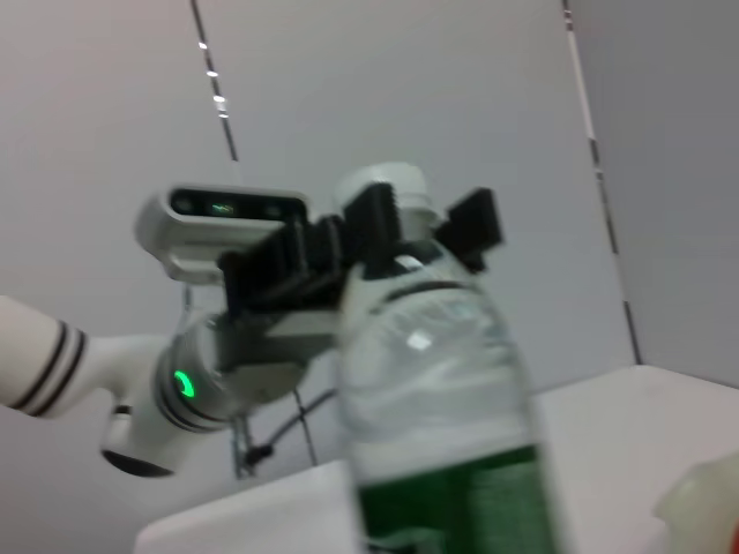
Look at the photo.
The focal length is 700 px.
[request] How far into the scene is the surface at (545, 255), counting from the camera? Answer in metres.
[reply] The surface at (545, 255) sits about 0.824 m away.
[request] what depth is the surface at (269, 38) at
Answer in metres.
[reply] About 0.754 m.
[request] Give me the range from the camera to the surface at (147, 188). Answer in metres.
[reply] About 0.740 m from the camera.
[request] If I'm looking through this camera, how far away is the surface at (649, 75)? Answer in metres.
[reply] 0.703 m from the camera.
